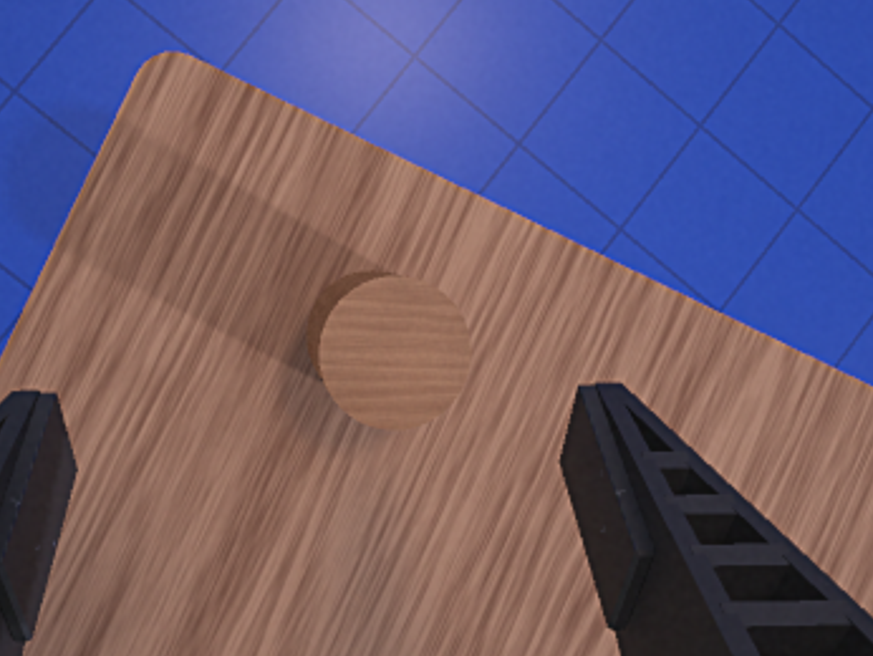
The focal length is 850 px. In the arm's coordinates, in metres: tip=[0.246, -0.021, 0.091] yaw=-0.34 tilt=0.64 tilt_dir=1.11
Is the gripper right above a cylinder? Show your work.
Cylinder: pixel (389, 349)
Spot straight below the gripper: (285, 347)
Error right in the image ≈ 0.019 m
Error up in the image ≈ 0.003 m
Image right, in the arm's axes = (cos(yaw), sin(yaw)) = (cos(-0.34), sin(-0.34)) = (0.943, -0.333)
Image up, in the arm's axes = (-sin(yaw), cos(yaw)) = (0.333, 0.943)
Move = error right × image right + error up × image up = 0.019 × (0.943, -0.333) + 0.003 × (0.333, 0.943) = (0.019, -0.003) m
Goal = tip + move = (0.246, -0.021) + (0.019, -0.003) = (0.265, -0.024) m
Length of the move = √(0.019² + (-0.003)²) = 0.019 m
Lined up (within 0.02 m)? 0.019 < 0.02, so yes
